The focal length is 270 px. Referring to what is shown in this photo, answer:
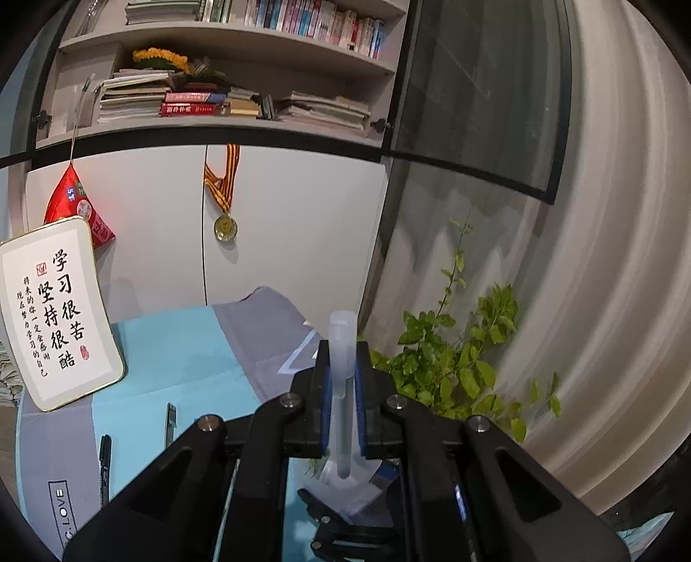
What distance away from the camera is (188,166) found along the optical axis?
18.55 inches

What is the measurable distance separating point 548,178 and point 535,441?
67.6 centimetres

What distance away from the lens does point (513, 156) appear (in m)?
0.463

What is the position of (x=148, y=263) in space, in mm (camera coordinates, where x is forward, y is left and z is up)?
(509, 479, 46)

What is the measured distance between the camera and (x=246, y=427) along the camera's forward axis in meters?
0.070

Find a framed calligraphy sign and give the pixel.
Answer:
(56, 316)

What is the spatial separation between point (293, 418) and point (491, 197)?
0.699 meters

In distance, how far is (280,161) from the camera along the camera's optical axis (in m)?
0.586

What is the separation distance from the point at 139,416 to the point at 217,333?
0.209m

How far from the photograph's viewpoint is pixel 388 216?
0.864 metres

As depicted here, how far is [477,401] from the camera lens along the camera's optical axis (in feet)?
1.964

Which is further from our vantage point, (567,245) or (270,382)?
(567,245)

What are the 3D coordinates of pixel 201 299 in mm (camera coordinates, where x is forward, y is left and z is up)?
(635, 390, -45)

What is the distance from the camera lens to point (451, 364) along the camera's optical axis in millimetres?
623

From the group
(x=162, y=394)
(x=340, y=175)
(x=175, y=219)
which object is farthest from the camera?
(x=340, y=175)

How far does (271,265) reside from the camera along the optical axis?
712 mm

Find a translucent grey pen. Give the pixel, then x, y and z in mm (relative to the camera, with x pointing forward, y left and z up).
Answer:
(343, 368), at (115, 1, -38)

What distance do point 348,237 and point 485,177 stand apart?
1.447 ft

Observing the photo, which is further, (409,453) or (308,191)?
(308,191)
